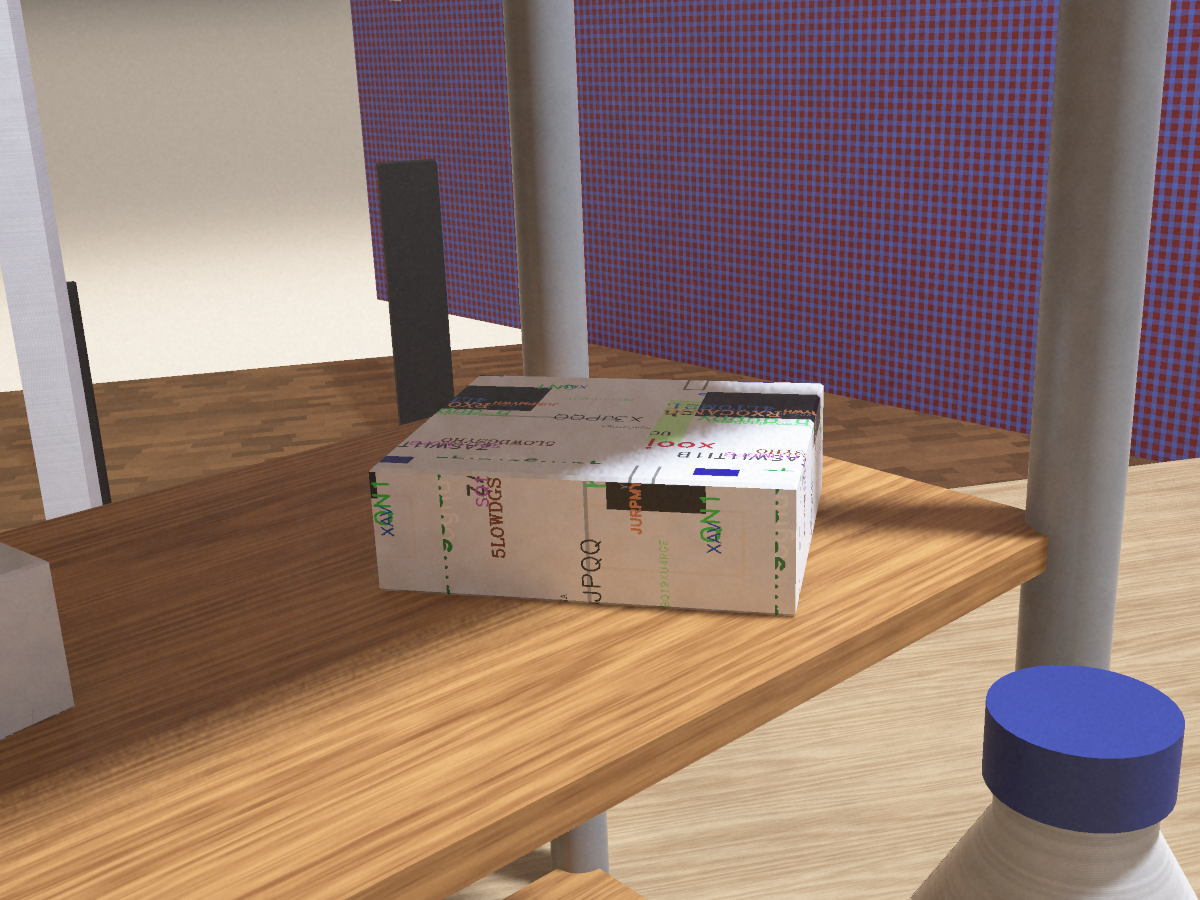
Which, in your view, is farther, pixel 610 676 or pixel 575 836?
pixel 575 836

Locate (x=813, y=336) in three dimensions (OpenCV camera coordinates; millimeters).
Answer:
(660, -351, 4155)

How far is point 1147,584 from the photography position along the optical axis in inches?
28.54

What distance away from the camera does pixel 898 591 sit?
0.278 metres

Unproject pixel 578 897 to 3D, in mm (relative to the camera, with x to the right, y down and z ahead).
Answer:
(-8, 158, 475)

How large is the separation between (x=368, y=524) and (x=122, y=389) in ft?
14.697

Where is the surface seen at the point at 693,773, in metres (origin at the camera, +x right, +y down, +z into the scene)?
(0.039, 0.136, 0.564)

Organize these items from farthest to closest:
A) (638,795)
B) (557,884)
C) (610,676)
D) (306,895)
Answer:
(638,795) → (557,884) → (610,676) → (306,895)

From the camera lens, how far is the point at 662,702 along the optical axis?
0.779 ft

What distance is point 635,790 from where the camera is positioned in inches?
8.86

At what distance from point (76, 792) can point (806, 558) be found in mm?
153

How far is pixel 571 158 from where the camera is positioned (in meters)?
0.412

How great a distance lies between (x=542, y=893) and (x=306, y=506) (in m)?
0.207

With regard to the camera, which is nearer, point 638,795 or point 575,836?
point 575,836

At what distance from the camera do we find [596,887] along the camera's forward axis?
480 mm

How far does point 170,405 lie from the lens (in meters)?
4.312

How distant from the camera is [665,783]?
558 mm

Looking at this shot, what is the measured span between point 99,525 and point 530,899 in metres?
0.223

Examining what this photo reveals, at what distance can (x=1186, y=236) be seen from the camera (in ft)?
10.718

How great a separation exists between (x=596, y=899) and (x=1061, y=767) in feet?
0.986

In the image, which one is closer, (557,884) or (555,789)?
(555,789)

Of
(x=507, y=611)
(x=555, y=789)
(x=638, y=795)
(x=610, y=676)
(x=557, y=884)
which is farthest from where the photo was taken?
(x=638, y=795)

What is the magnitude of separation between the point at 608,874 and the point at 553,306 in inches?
8.26
